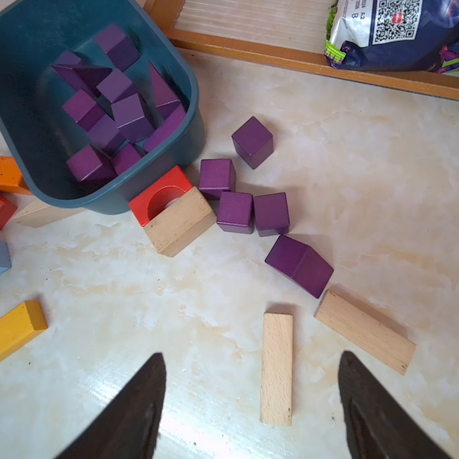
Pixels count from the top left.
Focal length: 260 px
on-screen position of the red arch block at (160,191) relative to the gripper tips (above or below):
above
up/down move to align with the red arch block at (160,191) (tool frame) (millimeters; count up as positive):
+5
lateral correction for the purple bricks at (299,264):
right
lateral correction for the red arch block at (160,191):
left
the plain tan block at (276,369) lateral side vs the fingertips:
right
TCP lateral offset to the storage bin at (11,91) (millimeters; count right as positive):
-254
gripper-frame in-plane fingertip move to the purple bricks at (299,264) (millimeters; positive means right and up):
[+40, -35]
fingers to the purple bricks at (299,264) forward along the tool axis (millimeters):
112
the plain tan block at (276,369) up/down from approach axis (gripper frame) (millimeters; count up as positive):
-105
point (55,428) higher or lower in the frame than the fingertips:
lower
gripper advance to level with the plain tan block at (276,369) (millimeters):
74
